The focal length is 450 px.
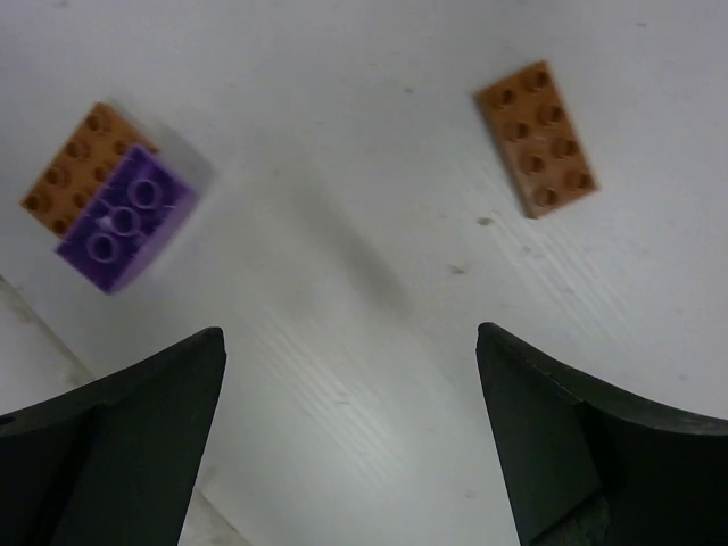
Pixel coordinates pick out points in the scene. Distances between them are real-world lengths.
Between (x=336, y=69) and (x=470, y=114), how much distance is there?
0.214 ft

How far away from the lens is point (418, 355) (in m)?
0.227

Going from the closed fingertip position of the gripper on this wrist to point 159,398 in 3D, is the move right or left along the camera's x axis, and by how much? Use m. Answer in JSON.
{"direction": "left", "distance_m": 0.042}

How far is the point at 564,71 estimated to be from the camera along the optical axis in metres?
0.203

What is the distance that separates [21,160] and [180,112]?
0.272ft

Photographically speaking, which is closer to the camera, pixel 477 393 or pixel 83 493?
pixel 83 493

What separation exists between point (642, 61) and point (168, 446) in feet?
0.788

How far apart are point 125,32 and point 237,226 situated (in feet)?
0.333

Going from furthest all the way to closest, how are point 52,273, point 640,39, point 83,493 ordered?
point 52,273
point 640,39
point 83,493

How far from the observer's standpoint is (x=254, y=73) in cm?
20.7

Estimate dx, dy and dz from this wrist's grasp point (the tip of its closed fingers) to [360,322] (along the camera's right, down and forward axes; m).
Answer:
(0.002, 0.004, 0.076)

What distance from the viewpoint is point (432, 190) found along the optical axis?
0.700ft

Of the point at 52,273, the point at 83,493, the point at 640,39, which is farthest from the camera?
the point at 52,273

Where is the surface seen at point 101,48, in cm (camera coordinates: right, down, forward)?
(-12.3, -10.6, 20.6)

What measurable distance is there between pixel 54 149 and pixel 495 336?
0.221 metres

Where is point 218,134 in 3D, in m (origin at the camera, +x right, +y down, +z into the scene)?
(-0.070, -0.067, 0.212)

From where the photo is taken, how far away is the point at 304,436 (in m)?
0.236

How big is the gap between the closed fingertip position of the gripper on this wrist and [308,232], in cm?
8.3

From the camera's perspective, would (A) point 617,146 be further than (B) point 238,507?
No

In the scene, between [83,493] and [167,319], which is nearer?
[83,493]

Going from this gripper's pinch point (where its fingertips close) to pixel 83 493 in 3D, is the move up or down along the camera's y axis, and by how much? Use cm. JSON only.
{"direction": "down", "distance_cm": 1.7}

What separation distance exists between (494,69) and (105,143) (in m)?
0.181

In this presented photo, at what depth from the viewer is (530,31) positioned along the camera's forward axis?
20.1 centimetres

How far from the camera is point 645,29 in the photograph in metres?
0.199

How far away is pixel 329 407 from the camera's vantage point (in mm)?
233

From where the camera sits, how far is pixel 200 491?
0.797 ft

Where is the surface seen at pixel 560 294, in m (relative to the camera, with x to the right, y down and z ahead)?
(0.095, 0.009, 0.220)
